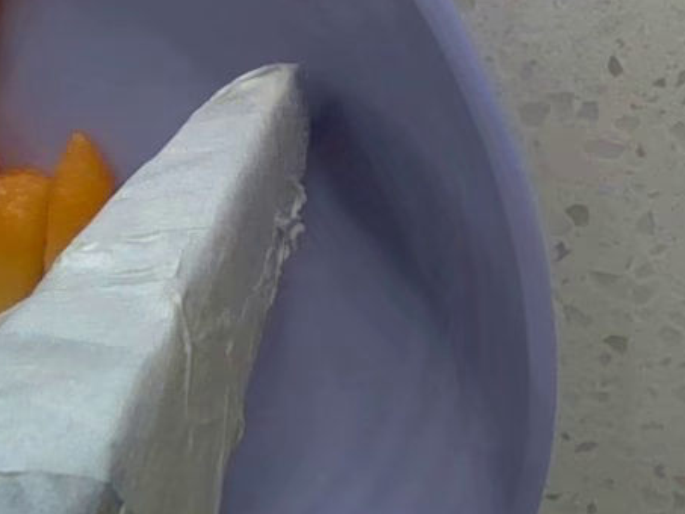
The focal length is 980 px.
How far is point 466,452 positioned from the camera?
0.148m

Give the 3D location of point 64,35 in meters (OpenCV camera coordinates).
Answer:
(-0.036, -0.029, 0.137)

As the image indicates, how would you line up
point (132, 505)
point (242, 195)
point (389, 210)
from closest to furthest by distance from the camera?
1. point (132, 505)
2. point (242, 195)
3. point (389, 210)

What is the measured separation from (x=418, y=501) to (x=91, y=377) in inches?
3.27

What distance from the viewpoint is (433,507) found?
154mm

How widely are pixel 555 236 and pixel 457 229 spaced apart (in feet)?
0.047

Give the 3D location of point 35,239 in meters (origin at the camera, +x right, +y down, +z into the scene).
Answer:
(-0.041, -0.003, 0.147)

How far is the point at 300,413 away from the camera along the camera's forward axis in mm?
158

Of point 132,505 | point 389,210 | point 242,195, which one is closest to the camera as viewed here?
point 132,505

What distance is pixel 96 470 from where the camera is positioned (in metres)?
0.076

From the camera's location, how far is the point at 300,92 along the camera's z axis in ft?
0.415

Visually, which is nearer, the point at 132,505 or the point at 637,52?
the point at 132,505

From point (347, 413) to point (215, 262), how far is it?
2.54 inches

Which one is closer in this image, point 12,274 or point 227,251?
point 227,251

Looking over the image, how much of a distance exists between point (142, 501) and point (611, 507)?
3.88 inches

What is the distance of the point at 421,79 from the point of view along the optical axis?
12.5 centimetres

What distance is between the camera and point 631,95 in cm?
12.2

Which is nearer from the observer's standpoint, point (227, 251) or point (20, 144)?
point (227, 251)

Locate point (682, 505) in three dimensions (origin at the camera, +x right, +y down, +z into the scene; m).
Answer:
(0.054, 0.040, 0.153)

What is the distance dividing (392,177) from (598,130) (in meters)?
0.028

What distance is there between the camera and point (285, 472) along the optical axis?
6.44 inches

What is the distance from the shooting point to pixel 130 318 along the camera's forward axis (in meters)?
0.088

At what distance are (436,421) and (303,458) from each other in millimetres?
24
